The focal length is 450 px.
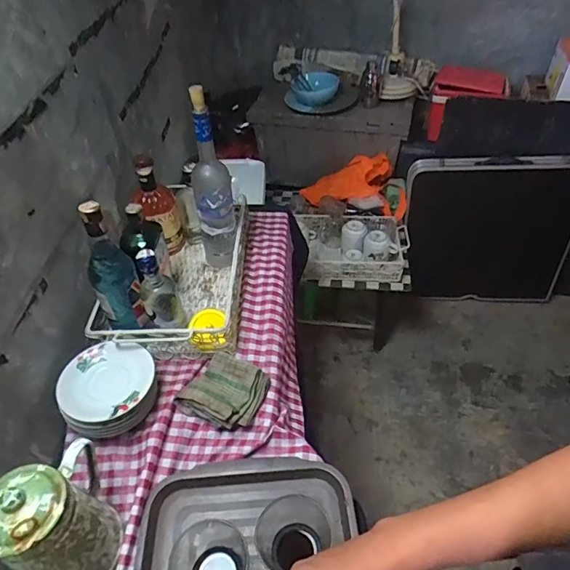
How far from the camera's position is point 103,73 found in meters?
0.94

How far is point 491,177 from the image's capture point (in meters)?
1.60

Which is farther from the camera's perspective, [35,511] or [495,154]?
[495,154]

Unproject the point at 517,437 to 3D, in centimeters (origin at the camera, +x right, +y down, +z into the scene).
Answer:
(78.6, 51.5, 153.0)

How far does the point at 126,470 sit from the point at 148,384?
13.6cm

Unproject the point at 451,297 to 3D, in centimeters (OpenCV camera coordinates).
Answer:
(73.0, 5.6, 197.7)

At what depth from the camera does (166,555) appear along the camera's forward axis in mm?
640

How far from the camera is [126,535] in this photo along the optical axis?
627 millimetres

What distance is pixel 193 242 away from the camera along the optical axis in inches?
41.12

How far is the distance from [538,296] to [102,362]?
1.93m

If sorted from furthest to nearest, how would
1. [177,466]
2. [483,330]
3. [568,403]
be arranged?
[483,330]
[568,403]
[177,466]

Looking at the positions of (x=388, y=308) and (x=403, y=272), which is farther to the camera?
(x=388, y=308)

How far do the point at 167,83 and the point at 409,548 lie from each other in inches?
56.60

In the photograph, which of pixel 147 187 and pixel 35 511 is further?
pixel 147 187

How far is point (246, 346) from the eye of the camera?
837 mm

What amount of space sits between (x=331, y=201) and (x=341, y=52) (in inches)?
21.02

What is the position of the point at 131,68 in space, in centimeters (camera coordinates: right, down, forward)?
(-36.9, -52.2, 109.0)

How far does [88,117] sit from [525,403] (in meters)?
1.63

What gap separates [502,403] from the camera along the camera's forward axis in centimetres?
162.1

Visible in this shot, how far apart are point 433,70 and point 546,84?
0.53 metres

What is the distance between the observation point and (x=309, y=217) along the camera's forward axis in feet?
5.17

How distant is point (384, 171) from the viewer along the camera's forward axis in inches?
64.83

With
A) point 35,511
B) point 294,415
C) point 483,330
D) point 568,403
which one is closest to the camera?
point 35,511
